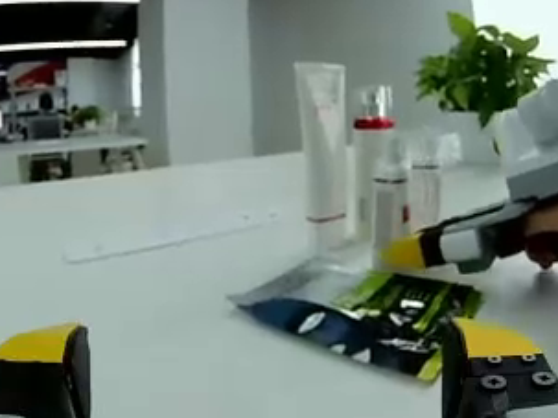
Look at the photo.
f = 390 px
Looking at this photo, is the tube @ column 323, row 153 farther from the camera than the potted plant @ column 483, row 69? Answer yes or no. No
Looking at this photo, is the point at column 407, row 28 farther from the camera than the point at column 286, row 127? Answer yes or no. No
Looking at this photo, is the point at column 104, row 92 farther from the camera than the point at column 448, row 232? Answer yes or no. Yes
Looking at this photo, is the point at column 361, row 135 farther from the camera than the point at column 107, row 65? Answer yes or no. No
Depth estimate for the point at column 65, row 371, please. Answer in mm. 80 mm
If you stretched a string from the tube @ column 323, row 153 straight to the potted plant @ column 483, row 69, how long would it be (mm)? 632 mm
how far between the point at column 286, row 127 and the point at column 107, row 65
Answer in mm. 2530 mm
